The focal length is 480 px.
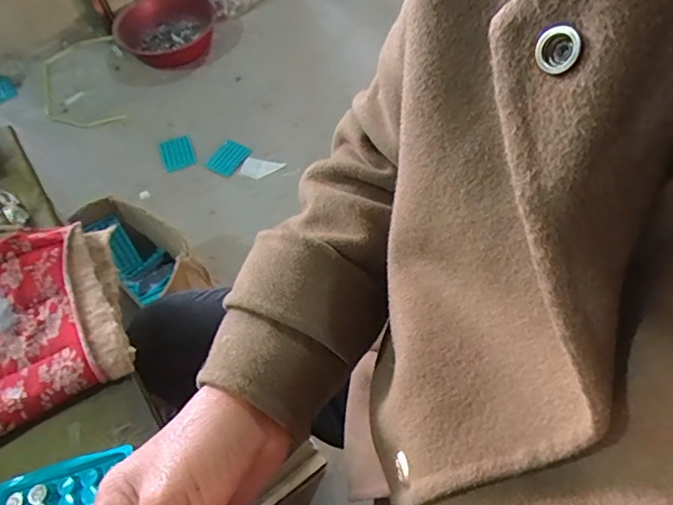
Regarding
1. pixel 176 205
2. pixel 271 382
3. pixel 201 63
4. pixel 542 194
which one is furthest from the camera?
pixel 201 63

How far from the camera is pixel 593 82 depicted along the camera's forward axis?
114 mm

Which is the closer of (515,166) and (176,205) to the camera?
(515,166)

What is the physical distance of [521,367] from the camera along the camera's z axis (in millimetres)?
205

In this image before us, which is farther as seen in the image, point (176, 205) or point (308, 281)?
point (176, 205)

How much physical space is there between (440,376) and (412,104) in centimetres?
12.1

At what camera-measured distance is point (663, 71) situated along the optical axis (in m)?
0.12

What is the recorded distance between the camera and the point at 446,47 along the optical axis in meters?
0.19

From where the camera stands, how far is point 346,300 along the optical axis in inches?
11.19

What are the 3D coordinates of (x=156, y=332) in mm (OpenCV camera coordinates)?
(-168, 75, 454)

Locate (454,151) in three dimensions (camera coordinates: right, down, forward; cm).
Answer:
(4.9, -4.2, 20.2)

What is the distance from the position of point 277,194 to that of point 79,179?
58.0cm

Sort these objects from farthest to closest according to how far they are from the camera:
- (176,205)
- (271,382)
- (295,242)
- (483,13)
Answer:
(176,205), (295,242), (271,382), (483,13)

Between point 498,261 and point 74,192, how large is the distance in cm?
147.0

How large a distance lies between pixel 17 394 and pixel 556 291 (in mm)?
377

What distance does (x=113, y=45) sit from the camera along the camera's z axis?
167.5cm

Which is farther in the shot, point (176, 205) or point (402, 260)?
point (176, 205)

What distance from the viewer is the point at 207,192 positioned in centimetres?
136.2

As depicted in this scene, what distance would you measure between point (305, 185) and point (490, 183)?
0.16 metres

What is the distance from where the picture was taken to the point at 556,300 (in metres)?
0.14

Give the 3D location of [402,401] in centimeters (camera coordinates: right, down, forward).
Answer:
(3.0, 6.9, 22.3)

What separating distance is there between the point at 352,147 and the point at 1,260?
30.7cm

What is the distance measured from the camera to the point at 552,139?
0.404 ft
